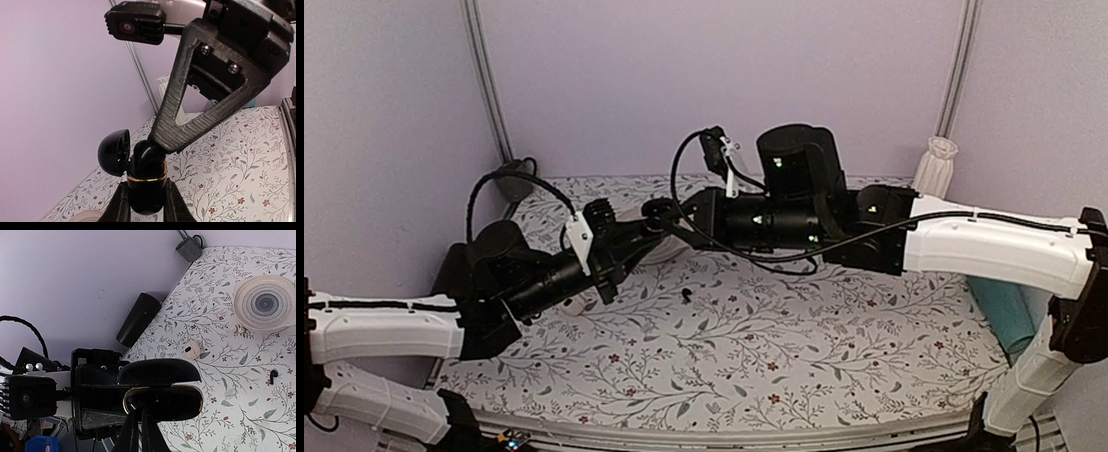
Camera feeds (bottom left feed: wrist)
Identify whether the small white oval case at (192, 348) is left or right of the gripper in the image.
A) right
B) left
A)

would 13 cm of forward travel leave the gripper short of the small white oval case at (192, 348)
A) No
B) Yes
B)

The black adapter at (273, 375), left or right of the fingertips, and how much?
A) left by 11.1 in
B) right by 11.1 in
B)

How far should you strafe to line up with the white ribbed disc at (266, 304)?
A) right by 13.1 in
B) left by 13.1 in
A)

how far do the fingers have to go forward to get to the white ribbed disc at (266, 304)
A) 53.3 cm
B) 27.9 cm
B)

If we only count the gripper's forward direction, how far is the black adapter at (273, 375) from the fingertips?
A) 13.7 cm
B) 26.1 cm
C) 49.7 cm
A)

